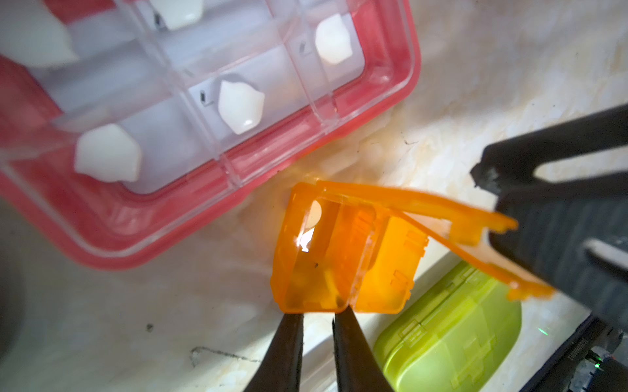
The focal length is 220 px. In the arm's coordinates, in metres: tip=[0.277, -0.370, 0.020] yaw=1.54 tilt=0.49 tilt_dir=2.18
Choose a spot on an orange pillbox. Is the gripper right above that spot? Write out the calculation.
Orange pillbox: at (340, 264)
Going straight down, the gripper lands at: (309, 304)
Gap right in the picture ≈ 0.008 m
Gap up in the picture ≈ 0.023 m
Picture right, in the arm's axes = (cos(yaw), sin(yaw)) = (cos(1.54), sin(1.54)) = (0.031, 1.000)
Picture up, in the arm's axes = (-sin(yaw), cos(yaw)) = (-1.000, 0.031)
Move = gap right × picture right + gap up × picture up = 0.008 × (0.031, 1.000) + 0.023 × (-1.000, 0.031) = (-0.023, 0.009) m
New position = tip + move = (0.277, -0.370) + (-0.023, 0.009) = (0.254, -0.361) m
Distance to move = √((-0.023)² + 0.009²) = 0.025 m
Lined up (within 0.02 m)? 0.025 ≥ 0.02, so no
